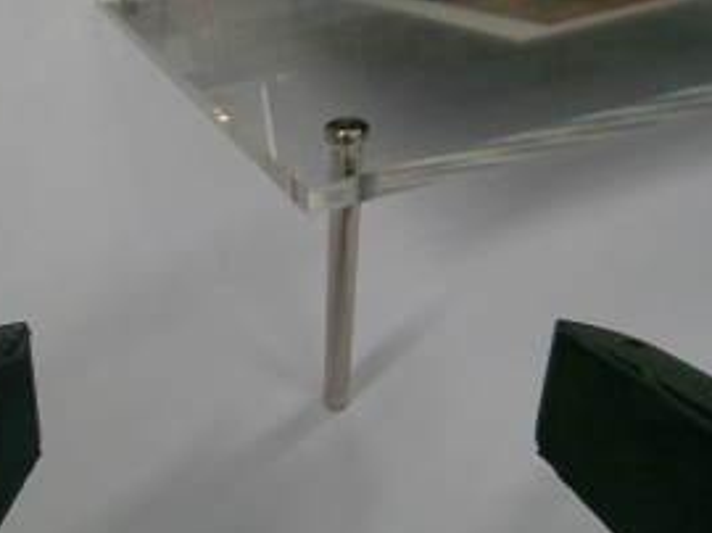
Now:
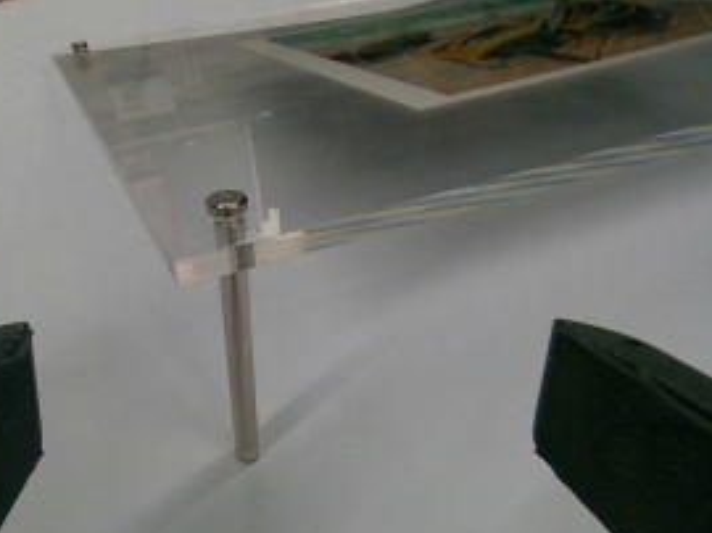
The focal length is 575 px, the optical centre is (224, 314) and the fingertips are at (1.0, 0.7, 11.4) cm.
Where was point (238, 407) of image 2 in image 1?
[332, 351]
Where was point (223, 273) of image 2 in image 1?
[343, 204]
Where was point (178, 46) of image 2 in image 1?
out of view
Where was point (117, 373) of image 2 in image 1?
[193, 320]
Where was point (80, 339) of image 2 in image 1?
[152, 286]
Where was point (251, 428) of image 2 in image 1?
[344, 373]
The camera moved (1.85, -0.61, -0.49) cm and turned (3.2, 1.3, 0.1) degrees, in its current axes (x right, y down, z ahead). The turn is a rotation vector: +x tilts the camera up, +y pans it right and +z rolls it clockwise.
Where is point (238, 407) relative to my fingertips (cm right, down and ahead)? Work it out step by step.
Match in image 1: (332, 351)
Lens distortion: small
With the camera's turn undone = (332, 351) rotated by (-3.2, -1.3, -0.1) degrees = (319, 383)
Shift in x = 319 - 238 = 81 px
Pixels from centre = 319 - 224 = 95 px
Depth = (focal length * move right - pixels from centre * move ahead) / shift = (575 * 1.85 - 95 * (-0.49)) / 81 = (1063.75 - (-46.55)) / 81 = 1110.3 / 81 = 13.7 cm
Right of the camera = (x - centre x) * depth / focal length = (238 - 224) * 13.7 / 575 = 0.3 cm
Down from the camera = (y - centre y) * depth / focal length = (407 - 314) * 13.7 / 575 = 2.2 cm
Offset = (right, down, depth) - fingertips = (0.3, 2.2, 13.7) - (1.0, 0.7, 11.4) = (-0.7, 1.5, 2.3) cm
Between the fingers? no
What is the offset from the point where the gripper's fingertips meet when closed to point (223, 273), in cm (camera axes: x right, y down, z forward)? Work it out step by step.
Match in image 1: (343, 204)
Lens distortion: small
With the camera's turn undone = (343, 204) rotated by (-3.2, -1.3, -0.1) degrees = (328, 237)
Shift in x = 328 - 223 = 105 px
Pixels from centre = 328 - 224 = 104 px
Depth = (focal length * move right - pixels from centre * move ahead) / shift = (575 * 1.85 - 104 * (-0.49)) / 105 = (1063.75 - (-50.96)) / 105 = 1114.71 / 105 = 10.6 cm
Right of the camera = (x - centre x) * depth / focal length = (223 - 224) * 10.6 / 575 = 0.0 cm
Down from the camera = (y - centre y) * depth / focal length = (273 - 314) * 10.6 / 575 = -0.8 cm
Offset = (right, down, depth) - fingertips = (0.0, -0.8, 10.6) - (1.0, 0.7, 11.4) = (-1.0, -1.5, -0.8) cm
Between the fingers? maybe
